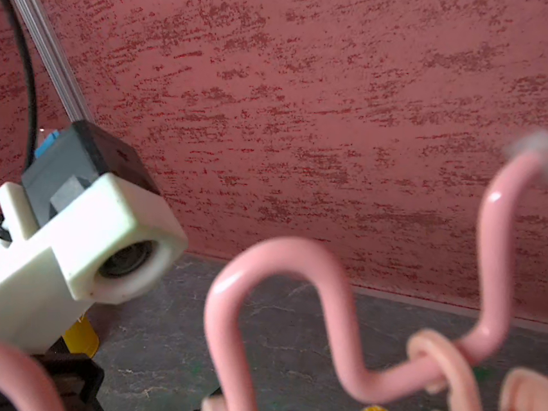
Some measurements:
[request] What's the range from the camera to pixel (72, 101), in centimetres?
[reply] Around 87.0 cm.
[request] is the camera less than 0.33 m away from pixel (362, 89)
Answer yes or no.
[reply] no
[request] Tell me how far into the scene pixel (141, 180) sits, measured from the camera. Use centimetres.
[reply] It's 14.1 cm away.
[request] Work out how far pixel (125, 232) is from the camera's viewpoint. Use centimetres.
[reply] 11.7 cm or so.
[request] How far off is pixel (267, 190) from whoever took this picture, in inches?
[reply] Estimated at 28.6 in.
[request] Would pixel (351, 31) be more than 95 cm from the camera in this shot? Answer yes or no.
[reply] no
